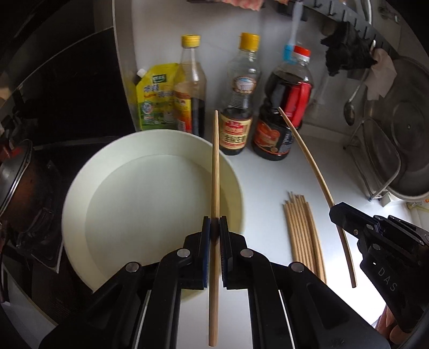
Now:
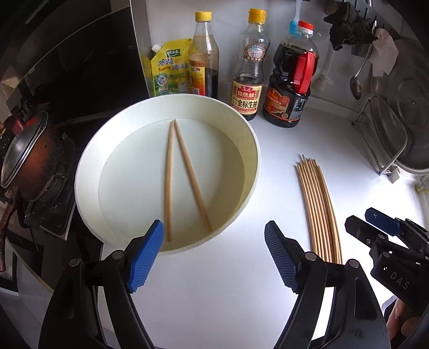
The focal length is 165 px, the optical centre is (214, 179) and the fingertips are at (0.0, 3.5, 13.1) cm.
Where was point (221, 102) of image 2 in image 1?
[206, 141]
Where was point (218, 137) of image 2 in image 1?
[202, 176]
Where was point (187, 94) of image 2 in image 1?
[172, 130]
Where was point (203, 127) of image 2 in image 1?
[188, 165]
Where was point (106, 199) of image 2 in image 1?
[93, 237]
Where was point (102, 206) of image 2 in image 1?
[90, 246]
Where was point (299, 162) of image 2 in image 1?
[287, 200]
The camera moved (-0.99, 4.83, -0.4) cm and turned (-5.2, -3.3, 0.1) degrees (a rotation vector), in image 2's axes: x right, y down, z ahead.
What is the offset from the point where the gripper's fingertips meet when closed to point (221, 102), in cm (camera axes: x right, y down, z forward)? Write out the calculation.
Same point in image 1: (206, 141)
Lens distortion: too large to triangulate
Estimated depth ≈ 27.1 cm
Right of the camera ≈ 1.3 cm
Down from the camera ≈ -13.7 cm
From the fingertips = (right, down, depth) - fingertips = (1.3, -13.7, 27.1) - (0.0, 3.5, 13.1) = (1.3, -17.2, 14.0) cm
If I closed now, would that point be between the fingertips? no
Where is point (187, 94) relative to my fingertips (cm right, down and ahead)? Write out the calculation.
Same point in image 1: (172, 130)
Lens distortion: too large to triangulate
Estimated depth ≈ 28.7 cm
Right of the camera ≈ -5.2 cm
Down from the camera ≈ -16.5 cm
From the fingertips = (right, down, depth) - fingertips = (-5.2, -16.5, 28.7) - (0.0, 3.5, 13.1) = (-5.2, -20.0, 15.6) cm
If I closed now, would that point be between the fingertips? no
